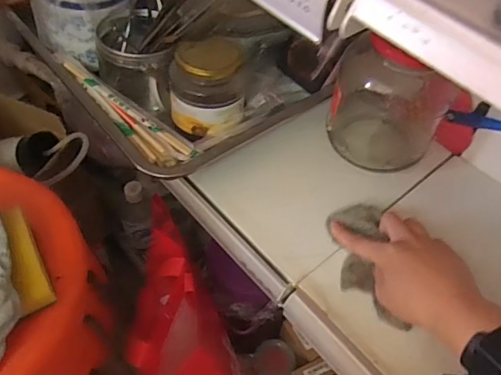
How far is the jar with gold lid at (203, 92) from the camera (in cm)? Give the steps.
Edges: (210, 37), (210, 135)
Actual size ≈ 10.9 cm
Apparent size = 135 - 37 = 98 px
Focal length ≈ 460 px
Distance from the camera = focal length · actual size / apparent size = 460 · 10.9 / 98 = 51.2 cm
